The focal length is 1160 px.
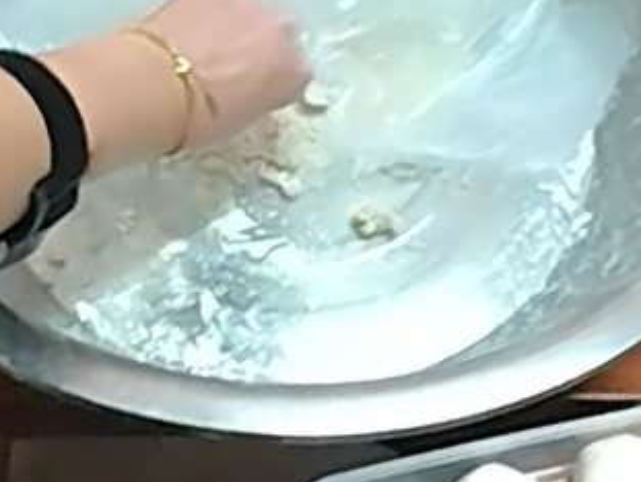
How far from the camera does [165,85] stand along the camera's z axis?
507 mm

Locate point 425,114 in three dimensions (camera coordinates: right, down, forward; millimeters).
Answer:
(54, -66, 603)

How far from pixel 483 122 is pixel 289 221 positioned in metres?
0.129

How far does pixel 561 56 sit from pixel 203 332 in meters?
0.247

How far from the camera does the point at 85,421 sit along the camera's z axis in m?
0.692

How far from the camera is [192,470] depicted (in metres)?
0.963

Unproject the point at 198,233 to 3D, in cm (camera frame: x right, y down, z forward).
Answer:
(-7.0, -0.4, 65.8)

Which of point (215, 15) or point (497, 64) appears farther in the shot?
point (497, 64)

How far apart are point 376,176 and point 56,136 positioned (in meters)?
0.281

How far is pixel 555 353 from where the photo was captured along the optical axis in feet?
1.579

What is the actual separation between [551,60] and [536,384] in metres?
0.224

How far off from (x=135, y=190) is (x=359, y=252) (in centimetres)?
13.5

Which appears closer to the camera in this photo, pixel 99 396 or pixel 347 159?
pixel 99 396

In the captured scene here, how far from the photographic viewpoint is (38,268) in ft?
2.100

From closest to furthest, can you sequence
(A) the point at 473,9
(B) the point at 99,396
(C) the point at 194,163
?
(B) the point at 99,396 → (A) the point at 473,9 → (C) the point at 194,163

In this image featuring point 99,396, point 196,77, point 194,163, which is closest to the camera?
point 99,396

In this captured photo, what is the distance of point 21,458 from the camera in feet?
3.130

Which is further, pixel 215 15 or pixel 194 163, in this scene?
pixel 194 163

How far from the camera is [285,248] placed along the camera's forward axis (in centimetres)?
65.7

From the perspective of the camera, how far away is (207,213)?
0.665m

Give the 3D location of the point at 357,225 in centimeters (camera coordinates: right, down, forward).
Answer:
(2.1, -0.9, 65.8)

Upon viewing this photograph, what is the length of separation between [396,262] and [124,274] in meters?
0.152

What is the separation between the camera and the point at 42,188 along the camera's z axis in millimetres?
432
